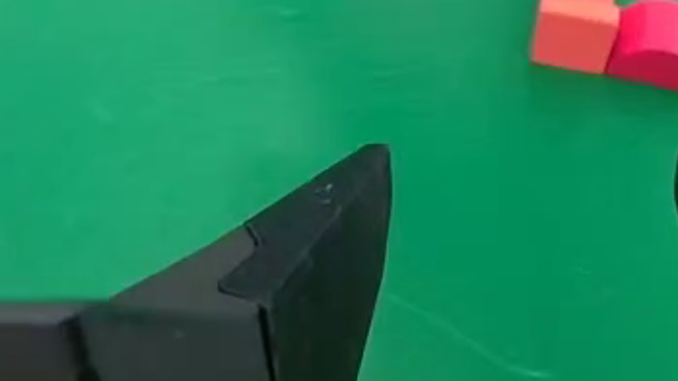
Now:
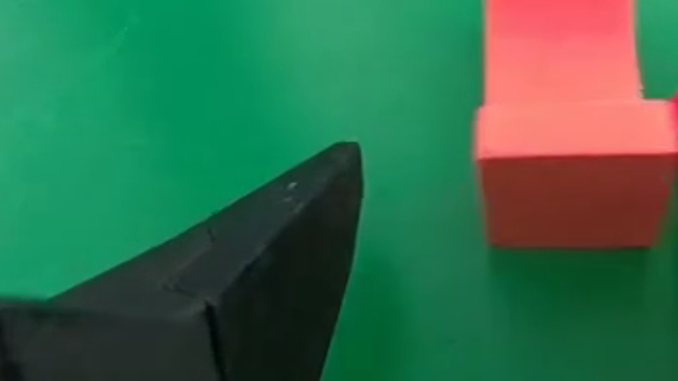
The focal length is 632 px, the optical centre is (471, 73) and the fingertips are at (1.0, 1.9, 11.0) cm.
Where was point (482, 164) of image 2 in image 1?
[540, 13]
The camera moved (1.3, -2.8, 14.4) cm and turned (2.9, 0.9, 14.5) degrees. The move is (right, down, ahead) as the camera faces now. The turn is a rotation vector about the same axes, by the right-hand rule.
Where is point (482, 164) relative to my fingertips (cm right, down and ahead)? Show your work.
Same point in image 1: (540, 13)
Lens distortion: small
Without the rotation = (540, 13) rotated by (-2.9, -0.9, -14.5) degrees = (517, 31)
Parallax in y = 31 - 164 = -133 px
Pixels from centre = 31 - 73 = -42 px
Depth = (focal length * move down - pixels from centre * move ahead) / parallax = (632 * (-2.8) - (-42) * 14.4) / (-133) = (-1769.6 - (-604.8)) / (-133) = -1164.8 / (-133) = 8.8 cm
Right of the camera = (x - centre x) * depth / focal length = (482 - 471) * 8.8 / 632 = 0.2 cm
Down from the camera = (y - centre y) * depth / focal length = (164 - 73) * 8.8 / 632 = 1.3 cm
From the fingertips = (right, down, depth) - fingertips = (0.2, 1.3, 8.8) - (1.0, 1.9, 11.0) = (-0.8, -0.6, -2.2) cm
Between the fingers? maybe
